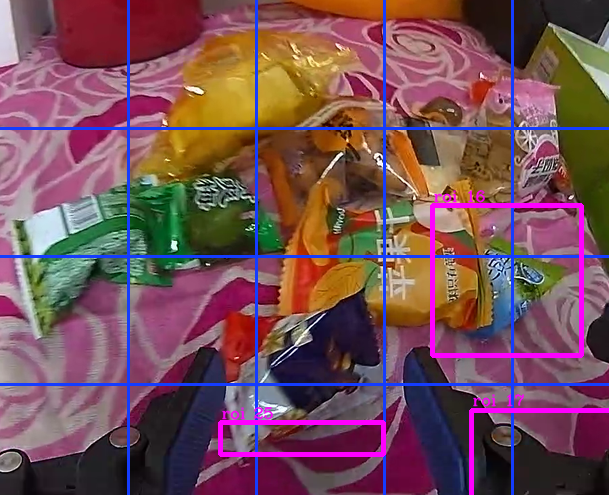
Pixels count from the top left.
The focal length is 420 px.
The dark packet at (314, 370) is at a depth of 13 centimeters.
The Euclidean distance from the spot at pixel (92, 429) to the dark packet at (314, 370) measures 9 centimeters.
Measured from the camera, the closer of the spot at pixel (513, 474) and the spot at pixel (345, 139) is the spot at pixel (513, 474).
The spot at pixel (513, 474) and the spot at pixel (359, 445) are 9 centimeters apart.
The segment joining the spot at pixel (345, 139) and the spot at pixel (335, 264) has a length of 7 centimeters.
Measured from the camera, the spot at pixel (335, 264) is 16 centimeters away.
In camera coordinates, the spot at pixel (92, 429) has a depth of 13 centimeters.
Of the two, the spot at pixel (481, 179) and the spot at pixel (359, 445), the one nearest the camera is the spot at pixel (359, 445).
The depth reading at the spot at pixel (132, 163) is 21 centimeters.
